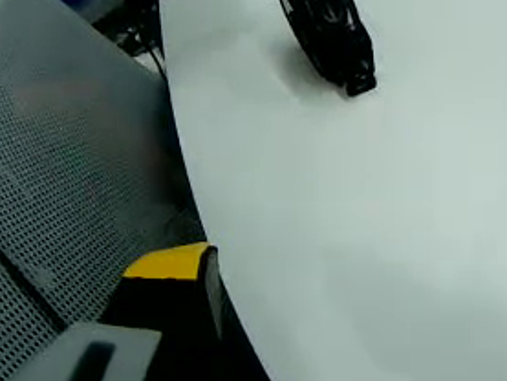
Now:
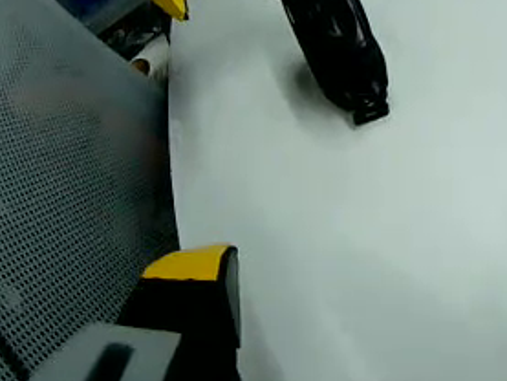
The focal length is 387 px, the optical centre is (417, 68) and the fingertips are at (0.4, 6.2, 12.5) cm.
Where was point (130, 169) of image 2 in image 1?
[142, 156]
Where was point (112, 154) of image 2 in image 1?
[124, 143]
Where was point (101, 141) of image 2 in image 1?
[113, 131]
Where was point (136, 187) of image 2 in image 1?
[149, 173]
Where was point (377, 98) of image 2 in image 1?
[366, 73]
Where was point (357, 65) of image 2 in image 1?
[348, 46]
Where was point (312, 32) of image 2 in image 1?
[308, 18]
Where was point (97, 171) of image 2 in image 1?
[112, 159]
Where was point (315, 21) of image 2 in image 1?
[312, 9]
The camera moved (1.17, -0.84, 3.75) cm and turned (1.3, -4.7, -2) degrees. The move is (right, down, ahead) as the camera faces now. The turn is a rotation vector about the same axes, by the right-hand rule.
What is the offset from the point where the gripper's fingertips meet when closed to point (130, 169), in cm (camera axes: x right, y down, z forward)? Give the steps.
Match in image 1: (142, 156)
Lens distortion: too large to triangulate
Estimated depth ~ 21.8 cm
Right of the camera ~ -20.8 cm
Down from the camera ~ 7.3 cm
Offset = (right, down, depth) - fingertips = (-20.8, 7.3, 21.8) - (0.4, 6.2, 12.5) = (-21.2, 1.1, 9.3) cm
Between the fingers? no
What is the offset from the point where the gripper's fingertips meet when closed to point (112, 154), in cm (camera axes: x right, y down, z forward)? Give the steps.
Match in image 1: (124, 143)
Lens distortion: too large to triangulate
Estimated depth ~ 20.8 cm
Right of the camera ~ -21.8 cm
Down from the camera ~ 6.2 cm
Offset = (right, down, depth) - fingertips = (-21.8, 6.2, 20.8) - (0.4, 6.2, 12.5) = (-22.2, 0.0, 8.3) cm
Between the fingers? no
